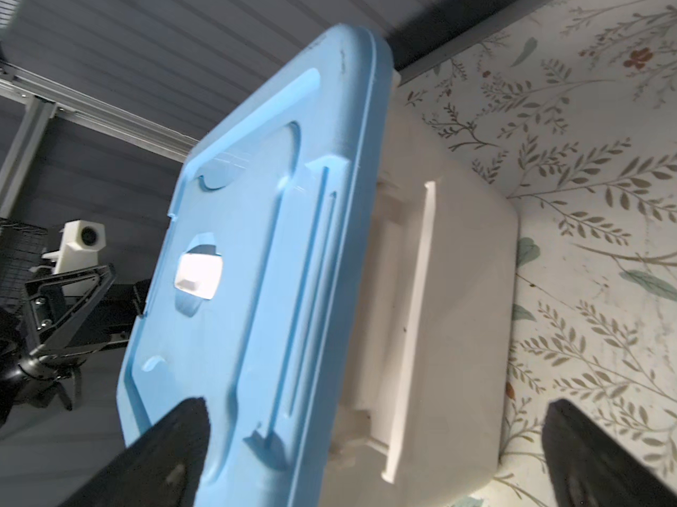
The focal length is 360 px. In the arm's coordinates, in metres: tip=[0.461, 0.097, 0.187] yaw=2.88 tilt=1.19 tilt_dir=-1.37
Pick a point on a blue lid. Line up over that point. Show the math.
Blue lid: at (273, 198)
Where the gripper would land: (606, 422)
Gap right in the picture ~ -0.060 m
Gap up in the picture ~ 0.089 m
Picture right, in the arm's axes = (cos(yaw), sin(yaw)) = (cos(2.88), sin(2.88)) = (-0.966, 0.259)
Picture up, in the arm's axes = (-sin(yaw), cos(yaw)) = (-0.259, -0.966)
Move = gap right * picture right + gap up * picture up = -0.060 * (-0.966, 0.259) + 0.089 * (-0.259, -0.966) = (0.035, -0.102) m
Goal = tip + move = (0.461, 0.097) + (0.035, -0.102) = (0.496, -0.005) m
Length of the move = sqrt(0.035**2 + (-0.102)**2) = 0.108 m
Lined up before moving (within 0.02 m)? 0.108 >= 0.02, so no
